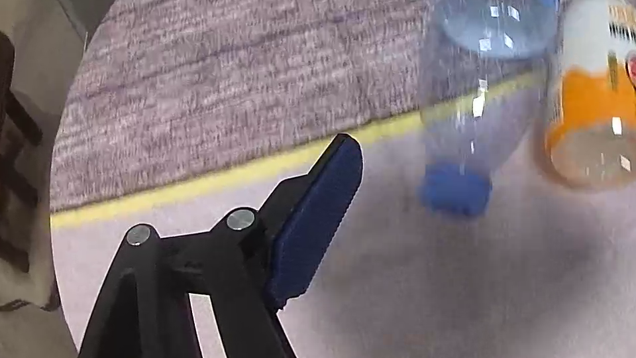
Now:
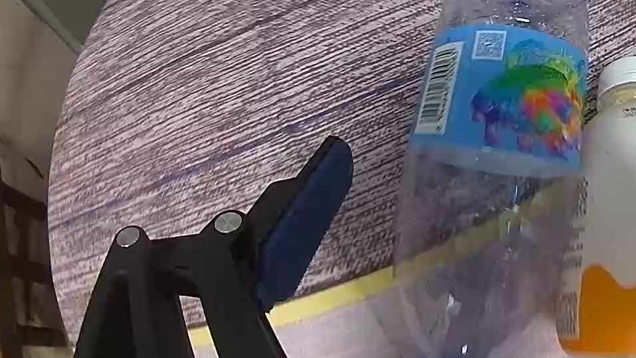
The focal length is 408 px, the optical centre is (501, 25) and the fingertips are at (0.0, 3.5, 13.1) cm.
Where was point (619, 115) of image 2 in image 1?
[586, 1]
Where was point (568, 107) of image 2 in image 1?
out of view
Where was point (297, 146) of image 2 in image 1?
[340, 31]
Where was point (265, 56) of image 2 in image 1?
out of view
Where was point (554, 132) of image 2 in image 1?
out of view
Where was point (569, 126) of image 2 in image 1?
out of view
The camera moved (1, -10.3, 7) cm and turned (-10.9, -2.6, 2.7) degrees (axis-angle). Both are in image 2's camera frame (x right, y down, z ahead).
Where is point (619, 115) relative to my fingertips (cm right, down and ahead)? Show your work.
Match in image 1: (586, 1)
Lens distortion: small
With the camera's turn undone = (586, 1) rotated by (10.9, 2.6, -2.7) degrees = (605, -84)
Shift in y = -84 - 115 = -199 px
Pixels from centre = -84 - 25 = -109 px
Depth = (focal length * move down - pixels from centre * move ahead) / shift = (408 * (-10.3) - (-109) * 7) / (-199) = (-4202.4 - (-763)) / (-199) = -3439.4 / (-199) = 17.3 cm
Right of the camera ~ 5.2 cm
Down from the camera ~ 4.0 cm
From the fingertips = (right, down, depth) - fingertips = (5.2, 4.0, 17.3) - (0.0, 3.5, 13.1) = (5.2, 0.5, 4.2) cm
Between the fingers? no
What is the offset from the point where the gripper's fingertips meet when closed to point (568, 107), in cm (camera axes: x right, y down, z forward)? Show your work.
Match in image 1: out of view, so can't triangulate
Depth ~ 14.6 cm
Right of the camera = (x - centre x) * depth / focal length = (568 - 501) * 14.6 / 408 = 2.4 cm
Down from the camera = (y - centre y) * depth / focal length = (107 - 25) * 14.6 / 408 = 2.9 cm
From the fingertips = (right, down, depth) - fingertips = (2.4, 2.9, 14.6) - (0.0, 3.5, 13.1) = (2.4, -0.6, 1.5) cm
Between the fingers? no
